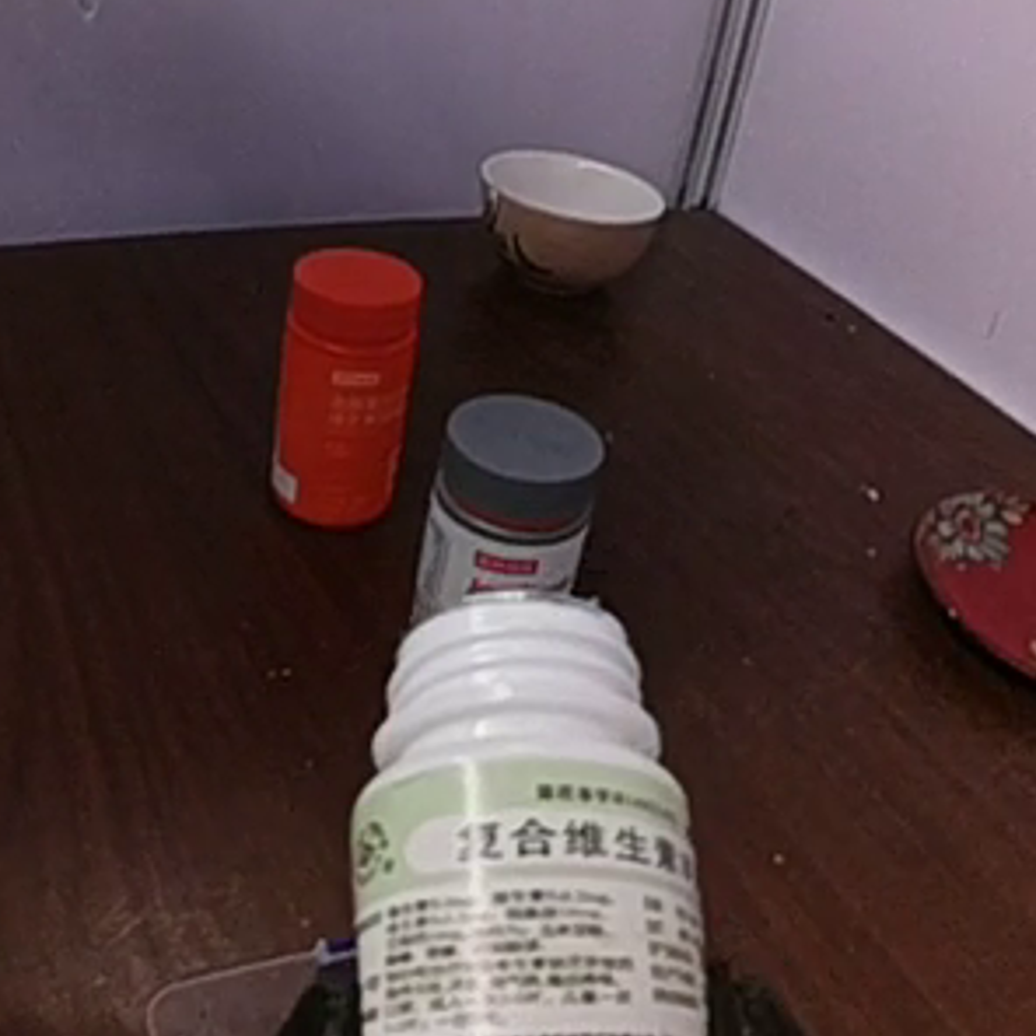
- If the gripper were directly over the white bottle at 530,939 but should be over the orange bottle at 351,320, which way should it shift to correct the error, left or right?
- Left.
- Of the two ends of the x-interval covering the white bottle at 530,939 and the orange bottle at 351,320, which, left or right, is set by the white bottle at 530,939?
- Right.
